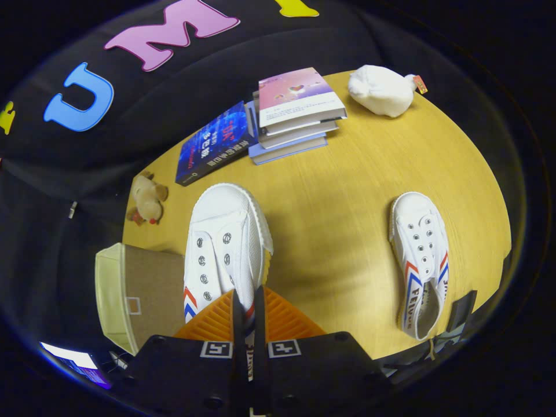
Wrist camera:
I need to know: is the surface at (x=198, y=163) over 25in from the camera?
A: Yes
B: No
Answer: B
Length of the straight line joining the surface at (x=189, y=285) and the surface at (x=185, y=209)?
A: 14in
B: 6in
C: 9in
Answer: A
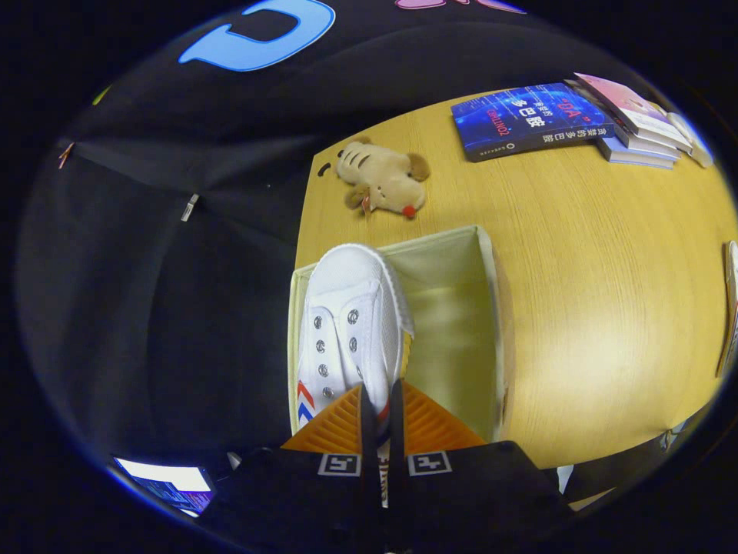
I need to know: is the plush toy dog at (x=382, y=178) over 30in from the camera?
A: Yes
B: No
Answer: B
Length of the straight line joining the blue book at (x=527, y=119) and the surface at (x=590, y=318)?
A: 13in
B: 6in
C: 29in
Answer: A
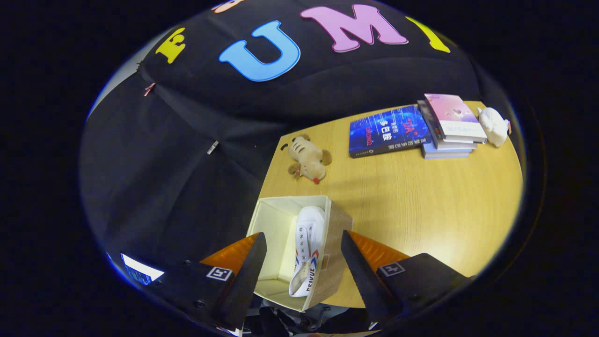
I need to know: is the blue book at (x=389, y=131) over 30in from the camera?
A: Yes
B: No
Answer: B
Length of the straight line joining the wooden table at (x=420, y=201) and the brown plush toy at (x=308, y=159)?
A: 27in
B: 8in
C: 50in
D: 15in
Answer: D
